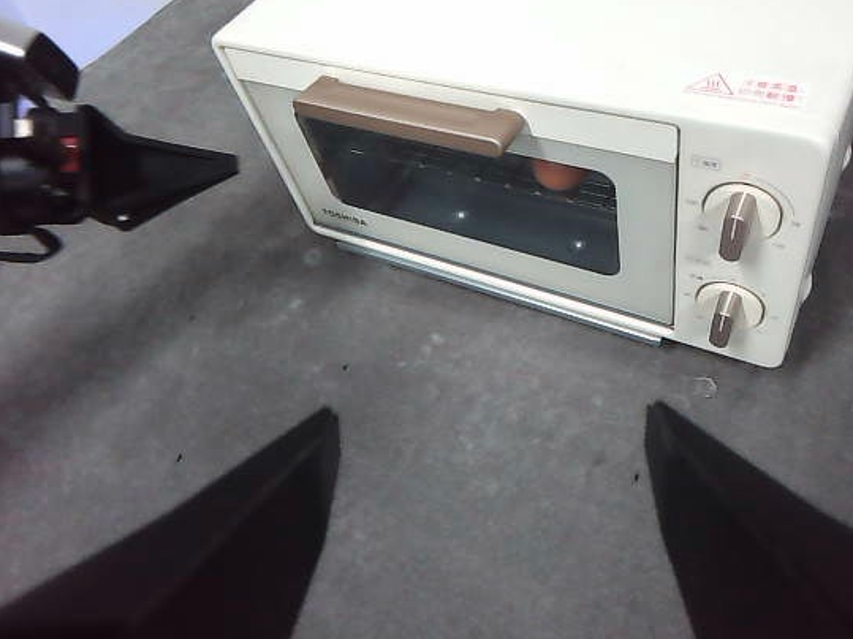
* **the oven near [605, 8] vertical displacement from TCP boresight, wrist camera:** Up 5.8 cm.
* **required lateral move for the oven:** Right.
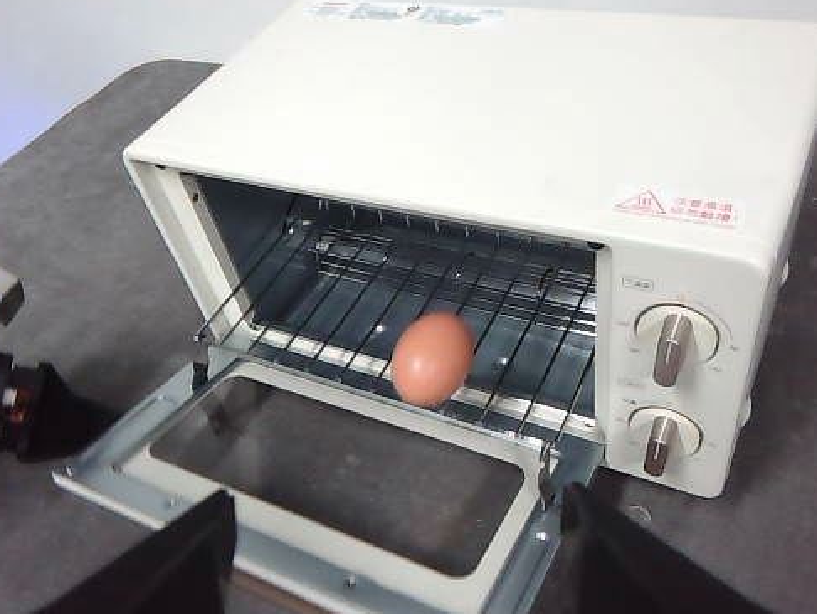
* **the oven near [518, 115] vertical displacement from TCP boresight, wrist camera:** Up 3.2 cm.
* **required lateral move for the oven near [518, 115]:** Right.
